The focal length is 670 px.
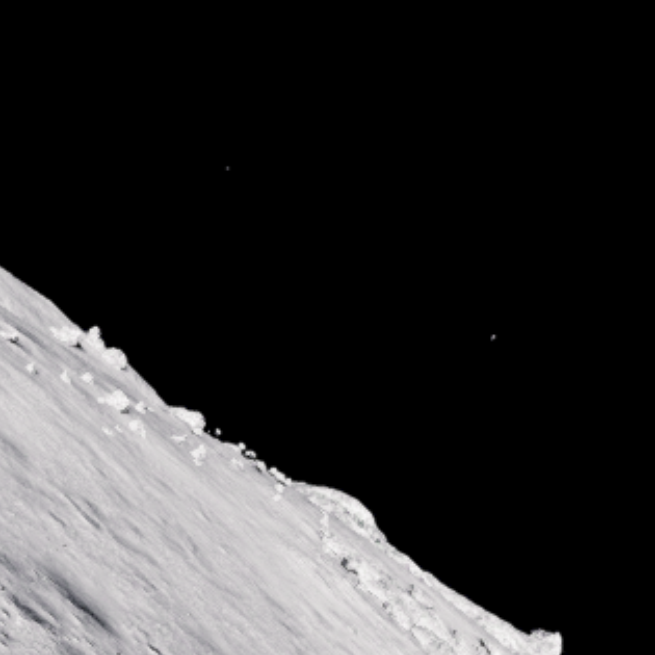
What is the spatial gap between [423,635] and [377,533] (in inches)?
708

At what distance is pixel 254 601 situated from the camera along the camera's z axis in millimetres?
12595

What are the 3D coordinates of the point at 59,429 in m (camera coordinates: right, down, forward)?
(-5.19, 2.14, 13.32)

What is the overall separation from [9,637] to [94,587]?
244cm

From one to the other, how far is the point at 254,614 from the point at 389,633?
872 centimetres

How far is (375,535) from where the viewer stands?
3787 centimetres

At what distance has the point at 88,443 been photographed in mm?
13898

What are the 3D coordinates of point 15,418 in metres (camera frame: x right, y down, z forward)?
(-5.33, 1.71, 11.85)

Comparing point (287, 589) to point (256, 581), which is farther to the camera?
point (287, 589)

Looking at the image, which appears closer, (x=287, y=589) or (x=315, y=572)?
(x=287, y=589)

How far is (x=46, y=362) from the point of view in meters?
18.7

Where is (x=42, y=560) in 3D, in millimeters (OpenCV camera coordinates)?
(-3186, 2679, 7412)

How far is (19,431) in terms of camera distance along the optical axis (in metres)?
11.4

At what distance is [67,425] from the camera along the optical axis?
14.0m

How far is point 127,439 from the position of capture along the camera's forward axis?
17.2m

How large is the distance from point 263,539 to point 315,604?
98.7 inches

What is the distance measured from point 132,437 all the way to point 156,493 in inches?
148

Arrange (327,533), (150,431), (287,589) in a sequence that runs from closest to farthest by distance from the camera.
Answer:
1. (287,589)
2. (150,431)
3. (327,533)

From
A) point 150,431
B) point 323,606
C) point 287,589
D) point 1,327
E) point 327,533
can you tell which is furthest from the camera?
point 327,533

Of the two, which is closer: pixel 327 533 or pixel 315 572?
pixel 315 572

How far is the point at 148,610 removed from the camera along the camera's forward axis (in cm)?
838

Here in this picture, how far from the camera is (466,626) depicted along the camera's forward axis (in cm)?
2816

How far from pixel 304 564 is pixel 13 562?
42.3ft
